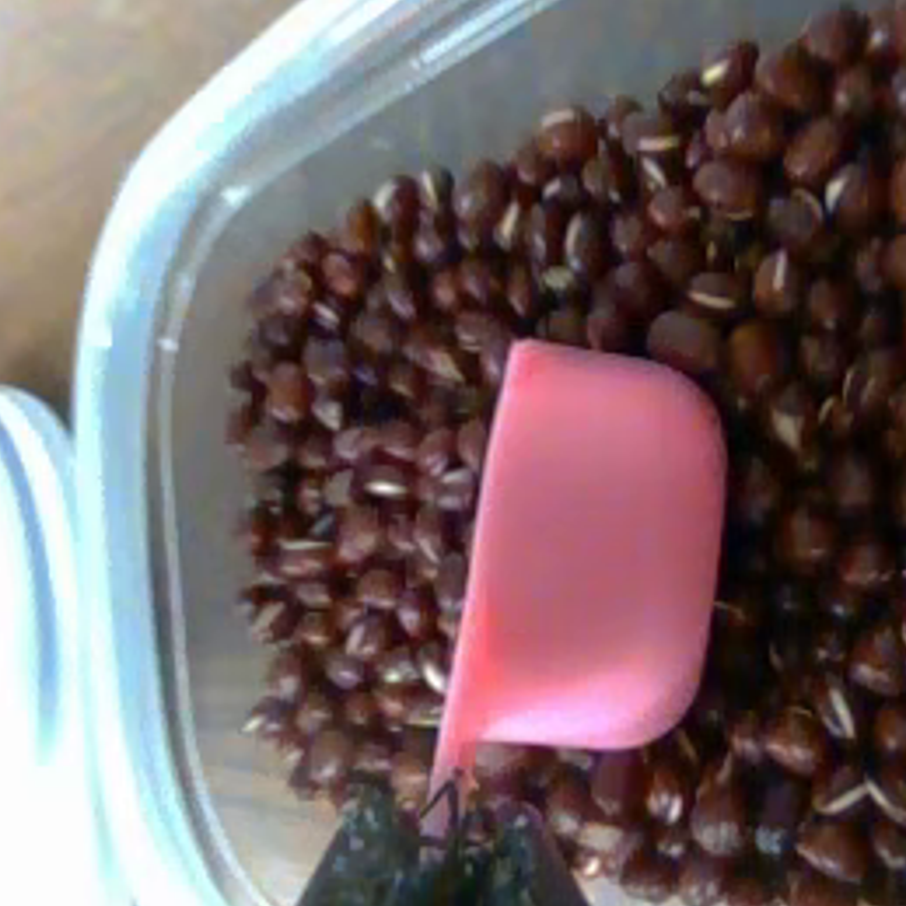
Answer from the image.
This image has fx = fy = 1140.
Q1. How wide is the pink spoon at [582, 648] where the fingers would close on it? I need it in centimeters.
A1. About 2.6 cm.

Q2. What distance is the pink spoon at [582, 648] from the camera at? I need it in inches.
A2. About 4.5 in.

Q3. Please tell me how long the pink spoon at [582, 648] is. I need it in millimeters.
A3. About 40 mm.

